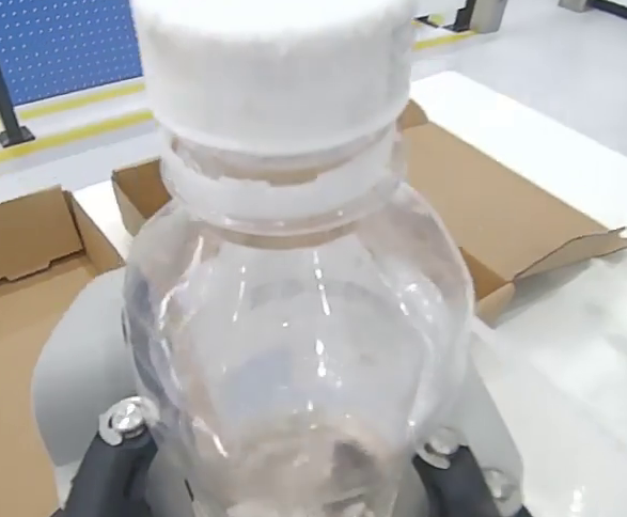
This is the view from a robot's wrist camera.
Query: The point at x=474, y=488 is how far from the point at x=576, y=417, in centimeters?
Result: 27.0 cm or so.
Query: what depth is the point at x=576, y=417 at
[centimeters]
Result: 30.8 cm from the camera.
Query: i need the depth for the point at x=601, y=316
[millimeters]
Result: I'd say 506 mm.
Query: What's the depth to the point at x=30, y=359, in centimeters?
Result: 40.0 cm, roughly.
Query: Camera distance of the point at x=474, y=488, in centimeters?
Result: Around 8.3 cm.
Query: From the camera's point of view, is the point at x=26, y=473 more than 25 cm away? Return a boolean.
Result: True
